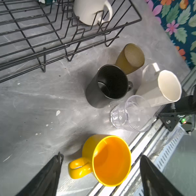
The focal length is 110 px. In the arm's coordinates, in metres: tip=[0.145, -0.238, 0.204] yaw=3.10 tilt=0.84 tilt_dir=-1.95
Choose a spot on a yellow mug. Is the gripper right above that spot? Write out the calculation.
Yellow mug: at (109, 159)
Spot straight below the gripper: (71, 146)
Error right in the image: about 0.092 m
Error up in the image: about -0.029 m
Image right, in the arm's axes = (cos(yaw), sin(yaw)) = (cos(3.10), sin(3.10)) = (-0.999, 0.042)
Image up, in the arm's axes = (-sin(yaw), cos(yaw)) = (-0.042, -0.999)
Move = error right * image right + error up * image up = 0.092 * (-0.999, 0.042) + (-0.029) * (-0.042, -0.999) = (-0.091, 0.033) m
Goal = tip + move = (0.145, -0.238) + (-0.091, 0.033) = (0.054, -0.205) m
Length of the move = sqrt((-0.091)^2 + 0.033^2) = 0.097 m
Lined up (within 0.02 m)? 0.097 >= 0.02, so no
